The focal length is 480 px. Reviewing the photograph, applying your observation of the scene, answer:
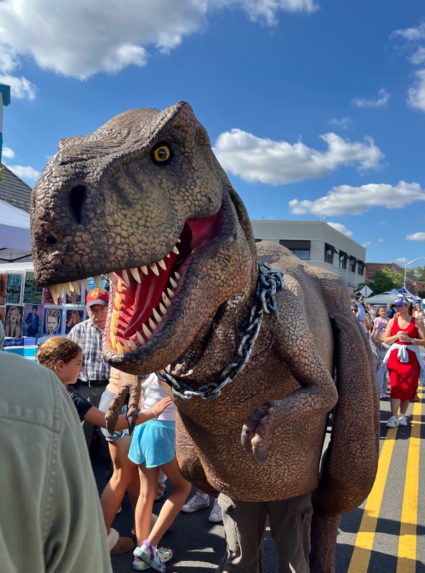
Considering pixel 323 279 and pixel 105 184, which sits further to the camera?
pixel 323 279

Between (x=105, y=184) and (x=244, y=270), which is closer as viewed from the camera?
(x=105, y=184)

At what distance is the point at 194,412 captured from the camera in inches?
67.1

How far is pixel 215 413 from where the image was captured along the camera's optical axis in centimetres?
168

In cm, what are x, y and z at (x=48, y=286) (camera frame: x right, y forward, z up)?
(-39, 114, 0)

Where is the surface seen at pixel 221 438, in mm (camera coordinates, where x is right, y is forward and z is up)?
(32, 1789, -565)

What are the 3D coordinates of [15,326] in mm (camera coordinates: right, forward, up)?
(-2385, 5761, -482)

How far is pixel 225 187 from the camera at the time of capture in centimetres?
159

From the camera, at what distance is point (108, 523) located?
126 inches

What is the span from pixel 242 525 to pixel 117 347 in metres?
1.22

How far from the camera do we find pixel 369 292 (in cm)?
1544

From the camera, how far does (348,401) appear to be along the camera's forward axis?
6.78ft

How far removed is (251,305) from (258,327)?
0.26 ft

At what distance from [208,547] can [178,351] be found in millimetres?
2676

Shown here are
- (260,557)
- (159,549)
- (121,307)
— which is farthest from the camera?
(159,549)

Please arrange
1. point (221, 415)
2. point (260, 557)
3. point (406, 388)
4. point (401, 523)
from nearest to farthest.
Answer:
point (221, 415)
point (260, 557)
point (401, 523)
point (406, 388)

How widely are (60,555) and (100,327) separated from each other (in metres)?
3.67

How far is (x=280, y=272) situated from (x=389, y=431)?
561 cm

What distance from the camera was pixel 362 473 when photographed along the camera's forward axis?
6.67 ft

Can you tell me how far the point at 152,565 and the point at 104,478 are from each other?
1.71 m

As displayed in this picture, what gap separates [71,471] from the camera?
2.16 ft

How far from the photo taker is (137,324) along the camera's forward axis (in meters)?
1.31

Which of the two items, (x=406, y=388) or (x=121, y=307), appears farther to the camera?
(x=406, y=388)
